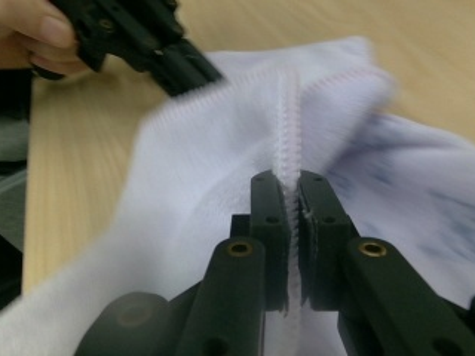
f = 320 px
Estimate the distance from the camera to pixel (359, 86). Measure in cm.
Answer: About 15.8 centimetres.
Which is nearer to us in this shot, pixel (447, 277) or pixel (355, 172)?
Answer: Pixel (447, 277).
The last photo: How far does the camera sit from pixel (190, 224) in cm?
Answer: About 16.3 centimetres.
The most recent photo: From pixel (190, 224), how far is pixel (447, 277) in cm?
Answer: About 11.2 centimetres.
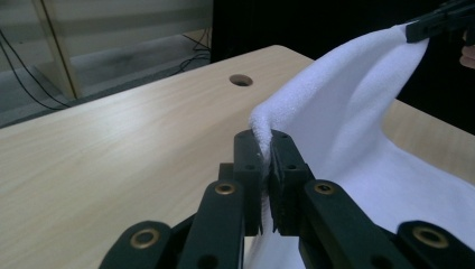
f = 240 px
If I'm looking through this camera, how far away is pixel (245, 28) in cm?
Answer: About 132.0 centimetres.
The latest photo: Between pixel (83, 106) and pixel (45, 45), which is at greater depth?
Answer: Pixel (45, 45).
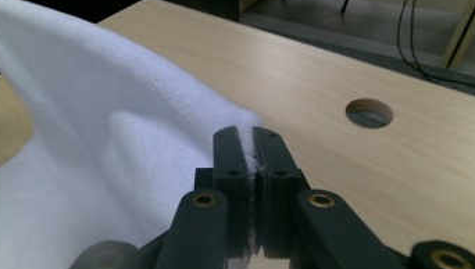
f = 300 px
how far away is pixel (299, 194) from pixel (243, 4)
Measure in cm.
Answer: About 200.1 centimetres.
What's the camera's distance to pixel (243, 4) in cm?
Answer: About 189.4 centimetres.
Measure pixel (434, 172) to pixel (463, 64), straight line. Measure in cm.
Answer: About 132.5 centimetres.
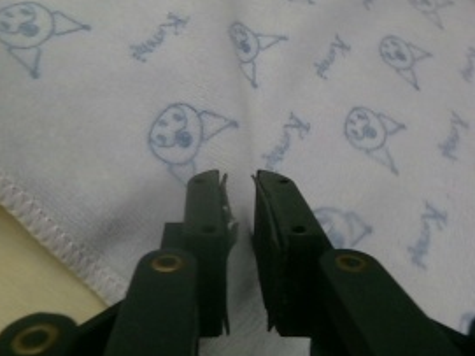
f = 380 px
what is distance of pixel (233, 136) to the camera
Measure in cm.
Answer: About 12.1 centimetres.
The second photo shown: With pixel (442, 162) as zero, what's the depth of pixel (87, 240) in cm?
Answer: About -16.9 centimetres.
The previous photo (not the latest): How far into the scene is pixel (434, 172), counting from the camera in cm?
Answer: About 28.8 centimetres.
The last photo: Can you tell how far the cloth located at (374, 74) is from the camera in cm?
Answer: About 18.3 centimetres.
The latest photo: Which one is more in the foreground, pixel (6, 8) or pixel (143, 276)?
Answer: Pixel (143, 276).
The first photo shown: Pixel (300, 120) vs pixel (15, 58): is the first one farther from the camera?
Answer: Nope.
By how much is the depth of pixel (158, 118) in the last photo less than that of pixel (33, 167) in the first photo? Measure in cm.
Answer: 11.8 centimetres.
